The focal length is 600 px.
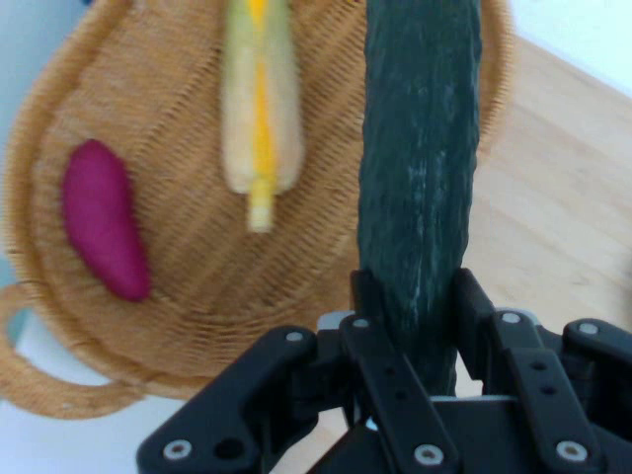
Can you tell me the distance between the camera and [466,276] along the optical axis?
18.1 centimetres

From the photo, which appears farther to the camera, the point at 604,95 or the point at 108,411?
the point at 604,95

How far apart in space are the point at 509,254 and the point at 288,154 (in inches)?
6.47

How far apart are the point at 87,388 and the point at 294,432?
0.231m

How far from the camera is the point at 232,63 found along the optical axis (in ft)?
1.308

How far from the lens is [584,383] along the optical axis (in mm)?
146

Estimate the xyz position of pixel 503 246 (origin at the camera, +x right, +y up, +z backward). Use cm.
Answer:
(12.8, -0.7, -41.1)

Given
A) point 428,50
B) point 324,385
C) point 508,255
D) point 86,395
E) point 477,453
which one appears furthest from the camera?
point 508,255

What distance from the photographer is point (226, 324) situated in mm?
420

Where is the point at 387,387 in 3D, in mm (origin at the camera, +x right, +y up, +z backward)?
(13, -29, -113)

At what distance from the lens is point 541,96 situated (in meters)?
0.424

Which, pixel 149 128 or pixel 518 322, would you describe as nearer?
pixel 518 322

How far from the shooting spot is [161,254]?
17.15 inches

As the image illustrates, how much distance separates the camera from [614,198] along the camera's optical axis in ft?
1.335

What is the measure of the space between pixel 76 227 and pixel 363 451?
0.346 m

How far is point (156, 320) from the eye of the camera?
0.425m

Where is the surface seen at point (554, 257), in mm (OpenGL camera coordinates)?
(160, -14, -405)

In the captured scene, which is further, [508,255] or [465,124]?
[508,255]

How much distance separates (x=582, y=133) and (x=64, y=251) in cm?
36.7

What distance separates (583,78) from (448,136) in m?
0.301

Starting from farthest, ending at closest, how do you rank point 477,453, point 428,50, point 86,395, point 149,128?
point 149,128, point 86,395, point 428,50, point 477,453

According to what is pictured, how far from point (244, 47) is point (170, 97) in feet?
0.285

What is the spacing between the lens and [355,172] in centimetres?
42.6
